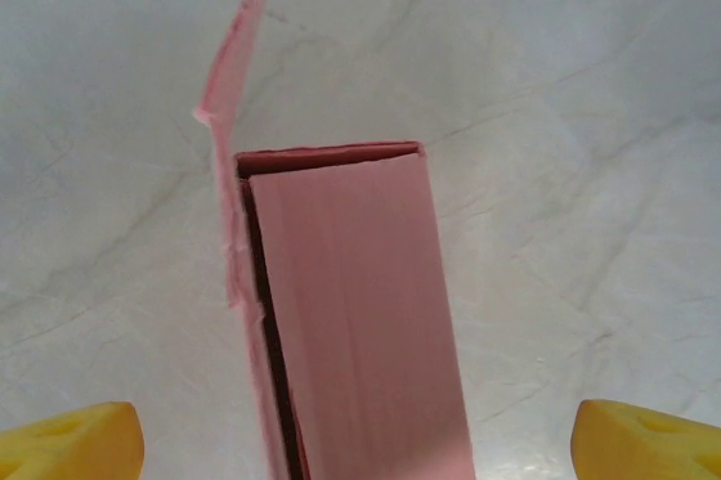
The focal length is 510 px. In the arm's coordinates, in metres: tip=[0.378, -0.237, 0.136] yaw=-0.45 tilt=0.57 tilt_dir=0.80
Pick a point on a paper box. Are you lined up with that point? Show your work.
Paper box: pixel (353, 340)
Going straight down, the gripper lands at: (347, 417)
Error right in the picture ≈ 0.002 m
Error up in the picture ≈ 0.015 m
Picture right, in the arm's axes = (cos(yaw), sin(yaw)) = (cos(-0.45), sin(-0.45)) = (0.900, -0.435)
Picture up, in the arm's axes = (-sin(yaw), cos(yaw)) = (0.435, 0.900)
Move = error right * picture right + error up * picture up = 0.002 * (0.900, -0.435) + 0.015 * (0.435, 0.900) = (0.008, 0.013) m
Goal = tip + move = (0.378, -0.237) + (0.008, 0.013) = (0.386, -0.224) m
Distance to move = sqrt(0.008^2 + 0.013^2) = 0.015 m
Lined up (within 0.02 m)? 0.015 < 0.02, so yes
